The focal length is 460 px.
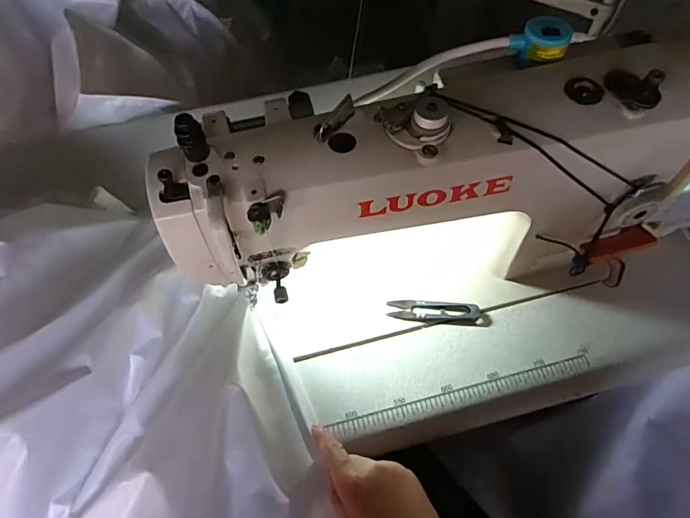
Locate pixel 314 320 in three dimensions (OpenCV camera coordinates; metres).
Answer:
(-0.035, 0.070, 0.531)

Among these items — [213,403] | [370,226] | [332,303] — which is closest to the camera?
[370,226]

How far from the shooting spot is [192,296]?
48.4cm

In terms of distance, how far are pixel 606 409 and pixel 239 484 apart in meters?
0.53

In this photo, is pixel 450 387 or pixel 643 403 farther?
pixel 643 403

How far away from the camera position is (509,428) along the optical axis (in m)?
0.74

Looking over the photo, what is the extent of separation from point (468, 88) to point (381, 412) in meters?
0.32

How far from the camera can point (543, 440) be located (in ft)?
2.31

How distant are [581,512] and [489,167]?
1.877ft

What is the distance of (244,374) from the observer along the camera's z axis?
45.7 centimetres

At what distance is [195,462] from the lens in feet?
1.32

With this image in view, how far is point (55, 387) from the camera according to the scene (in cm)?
39.0

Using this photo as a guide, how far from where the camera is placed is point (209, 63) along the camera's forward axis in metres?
1.21

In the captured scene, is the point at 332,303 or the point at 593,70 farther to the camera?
the point at 332,303

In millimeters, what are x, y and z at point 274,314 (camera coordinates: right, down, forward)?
(-80, 63, 531)

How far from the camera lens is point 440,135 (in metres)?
0.35

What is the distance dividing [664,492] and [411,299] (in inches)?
17.87

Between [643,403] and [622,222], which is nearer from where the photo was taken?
[622,222]

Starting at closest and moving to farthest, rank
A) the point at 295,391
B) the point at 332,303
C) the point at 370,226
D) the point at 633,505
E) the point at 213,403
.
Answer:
1. the point at 370,226
2. the point at 213,403
3. the point at 295,391
4. the point at 332,303
5. the point at 633,505

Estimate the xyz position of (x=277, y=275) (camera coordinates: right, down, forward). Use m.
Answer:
(-0.060, 0.015, 0.409)

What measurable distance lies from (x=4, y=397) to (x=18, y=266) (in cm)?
12.2

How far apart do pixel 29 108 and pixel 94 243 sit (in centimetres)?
53.2

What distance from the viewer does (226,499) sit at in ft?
1.41
